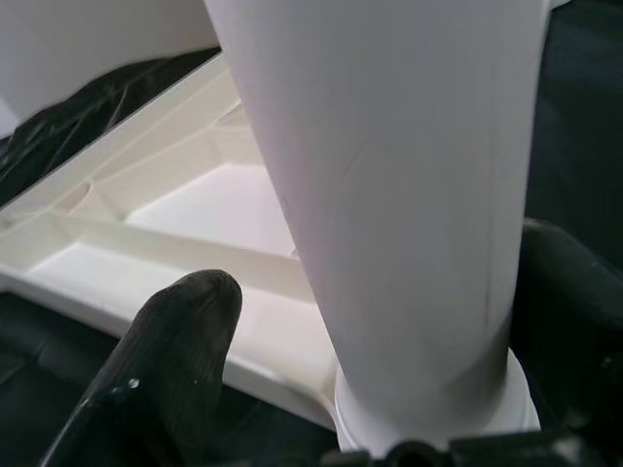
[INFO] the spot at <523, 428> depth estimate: 82 mm
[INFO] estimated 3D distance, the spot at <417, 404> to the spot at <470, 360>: 15 mm
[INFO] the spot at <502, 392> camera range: 81 mm
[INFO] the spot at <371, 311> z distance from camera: 66 mm
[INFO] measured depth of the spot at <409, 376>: 72 mm
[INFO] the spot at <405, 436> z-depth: 83 mm
